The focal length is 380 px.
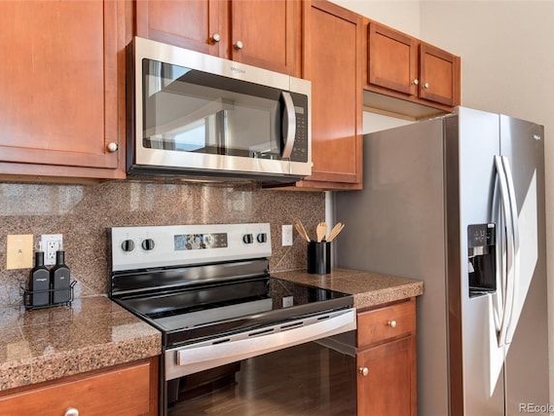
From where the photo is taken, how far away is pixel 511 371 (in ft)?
6.06

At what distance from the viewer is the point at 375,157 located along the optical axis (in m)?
2.02

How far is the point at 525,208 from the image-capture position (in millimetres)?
1971

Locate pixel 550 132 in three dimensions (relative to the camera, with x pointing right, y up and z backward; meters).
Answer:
(1.51, 0.42, -2.13)

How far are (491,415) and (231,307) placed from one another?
1.33 m

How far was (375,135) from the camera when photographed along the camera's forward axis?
79.6 inches

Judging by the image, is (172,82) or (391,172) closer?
(172,82)

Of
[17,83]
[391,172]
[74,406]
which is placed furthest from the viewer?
[391,172]

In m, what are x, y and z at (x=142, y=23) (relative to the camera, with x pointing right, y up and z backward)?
(-0.48, 0.65, -1.33)

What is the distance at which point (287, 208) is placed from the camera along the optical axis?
2.12m

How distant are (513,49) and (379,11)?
0.87m

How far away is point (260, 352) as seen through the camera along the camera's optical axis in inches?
47.9

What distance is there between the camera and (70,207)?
147cm

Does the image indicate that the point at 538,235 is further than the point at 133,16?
Yes

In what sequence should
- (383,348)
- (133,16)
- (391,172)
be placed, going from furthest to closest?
(391,172) > (383,348) > (133,16)

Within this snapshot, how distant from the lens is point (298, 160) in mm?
1655

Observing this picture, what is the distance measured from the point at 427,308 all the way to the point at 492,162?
2.42 feet

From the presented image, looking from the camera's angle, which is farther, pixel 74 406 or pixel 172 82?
pixel 172 82

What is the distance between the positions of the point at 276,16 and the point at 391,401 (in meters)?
1.77

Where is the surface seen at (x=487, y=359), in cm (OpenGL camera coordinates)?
(94, -68, -172)

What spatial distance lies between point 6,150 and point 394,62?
6.34 ft

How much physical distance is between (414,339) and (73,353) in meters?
1.44

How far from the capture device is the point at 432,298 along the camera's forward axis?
5.71ft
